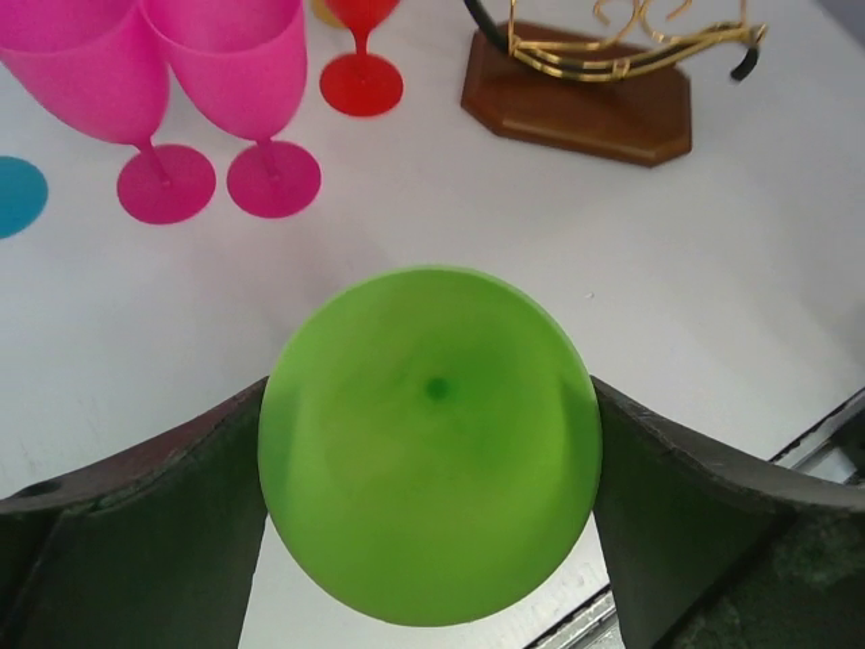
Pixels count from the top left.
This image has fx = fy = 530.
Query: Gripper shoves the stem seen at (x=149, y=152) sideways, camera view: which way does it go, left or right?
A: left
B: right
Result: A
Query: Nudging the stem seen at (x=149, y=152) sideways with fingers on its left side in the camera's view: toward the gripper or away from the gripper?
A: away from the gripper
B: toward the gripper
Result: B
Query: Scanning the photo from its left edge to its right, does the centre come before or after the thin blue disc seen at (x=22, y=181)?
A: after
B: before
Result: A
